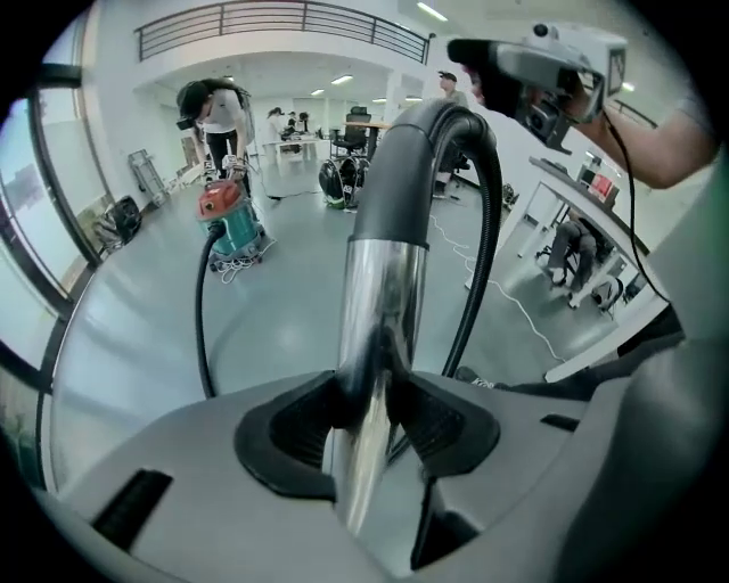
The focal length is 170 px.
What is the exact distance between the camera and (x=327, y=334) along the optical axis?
2.335 feet

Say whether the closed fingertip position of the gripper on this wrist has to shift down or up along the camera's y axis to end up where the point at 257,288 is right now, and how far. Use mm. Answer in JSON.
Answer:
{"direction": "up", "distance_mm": 53}

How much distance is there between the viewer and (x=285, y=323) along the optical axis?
72.0 cm

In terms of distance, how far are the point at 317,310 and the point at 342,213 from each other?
1.029 metres

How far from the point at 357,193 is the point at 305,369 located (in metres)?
1.442

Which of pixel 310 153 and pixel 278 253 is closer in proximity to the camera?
pixel 278 253

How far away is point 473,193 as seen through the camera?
2.824 metres

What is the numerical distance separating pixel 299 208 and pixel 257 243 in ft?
2.210

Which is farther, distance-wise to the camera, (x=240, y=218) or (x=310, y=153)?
(x=310, y=153)

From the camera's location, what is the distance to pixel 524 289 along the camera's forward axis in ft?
3.394

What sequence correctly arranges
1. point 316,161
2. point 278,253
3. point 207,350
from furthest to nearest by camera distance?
point 316,161 → point 278,253 → point 207,350

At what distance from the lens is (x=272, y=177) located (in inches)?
89.32

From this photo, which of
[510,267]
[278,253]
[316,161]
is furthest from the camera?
[316,161]

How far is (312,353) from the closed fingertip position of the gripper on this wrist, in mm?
616

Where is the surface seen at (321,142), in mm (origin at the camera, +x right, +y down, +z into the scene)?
(-1012, -3494, 3333)

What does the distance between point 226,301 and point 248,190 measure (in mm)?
1017

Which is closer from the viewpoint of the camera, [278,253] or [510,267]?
[278,253]

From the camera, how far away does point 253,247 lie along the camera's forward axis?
0.888 metres

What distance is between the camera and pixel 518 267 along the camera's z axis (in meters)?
1.234

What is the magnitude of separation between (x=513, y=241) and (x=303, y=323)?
88.72 inches

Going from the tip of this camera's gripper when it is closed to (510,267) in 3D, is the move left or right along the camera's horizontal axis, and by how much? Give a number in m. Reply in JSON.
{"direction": "right", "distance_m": 1.250}

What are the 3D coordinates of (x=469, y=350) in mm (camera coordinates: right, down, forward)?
(494, 289, 707)

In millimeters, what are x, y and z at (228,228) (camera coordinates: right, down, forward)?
(-732, -326, 760)

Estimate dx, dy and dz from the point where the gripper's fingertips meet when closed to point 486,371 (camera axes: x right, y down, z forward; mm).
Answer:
(546, 324, 527)

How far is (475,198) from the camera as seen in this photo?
2514 millimetres

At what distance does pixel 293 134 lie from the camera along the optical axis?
2.959 m

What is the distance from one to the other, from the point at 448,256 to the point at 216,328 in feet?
4.796
